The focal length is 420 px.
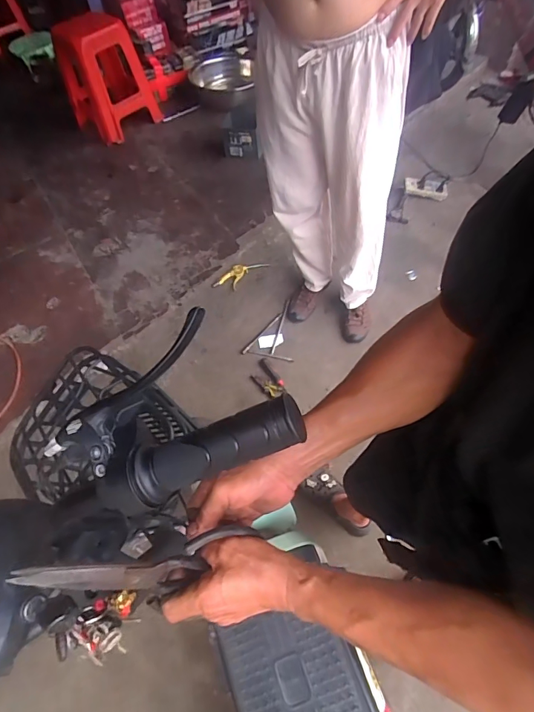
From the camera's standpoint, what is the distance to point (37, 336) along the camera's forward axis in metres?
1.55

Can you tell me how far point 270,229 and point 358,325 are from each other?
1.905ft

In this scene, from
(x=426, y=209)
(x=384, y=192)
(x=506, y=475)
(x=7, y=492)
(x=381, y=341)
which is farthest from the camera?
(x=426, y=209)

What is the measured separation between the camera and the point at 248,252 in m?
1.69

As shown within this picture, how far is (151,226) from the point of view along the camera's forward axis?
182.5 centimetres

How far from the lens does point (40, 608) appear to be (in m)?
0.35

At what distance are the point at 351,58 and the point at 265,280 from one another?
0.86m

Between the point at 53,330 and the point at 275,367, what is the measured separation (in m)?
0.84

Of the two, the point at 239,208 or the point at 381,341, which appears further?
the point at 239,208

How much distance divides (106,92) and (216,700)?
266.2 centimetres

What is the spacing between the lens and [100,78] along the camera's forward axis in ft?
7.05

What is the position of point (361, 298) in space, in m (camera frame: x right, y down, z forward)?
(0.332, -0.203, 1.480)

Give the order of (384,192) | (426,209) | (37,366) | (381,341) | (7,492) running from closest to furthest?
(381,341), (384,192), (7,492), (37,366), (426,209)

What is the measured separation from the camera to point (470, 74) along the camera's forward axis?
2164 millimetres

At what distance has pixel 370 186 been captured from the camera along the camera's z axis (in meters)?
1.13

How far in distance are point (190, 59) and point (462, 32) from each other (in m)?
1.33

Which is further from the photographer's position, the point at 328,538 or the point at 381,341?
the point at 328,538

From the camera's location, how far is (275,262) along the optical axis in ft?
5.49

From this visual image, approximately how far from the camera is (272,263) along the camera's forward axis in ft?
5.48

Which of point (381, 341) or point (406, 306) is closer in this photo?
point (381, 341)

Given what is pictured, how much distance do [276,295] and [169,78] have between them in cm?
151.1

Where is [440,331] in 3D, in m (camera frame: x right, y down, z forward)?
(0.156, -0.022, 0.379)

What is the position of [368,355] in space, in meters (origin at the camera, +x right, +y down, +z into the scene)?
(0.101, 0.000, 0.418)
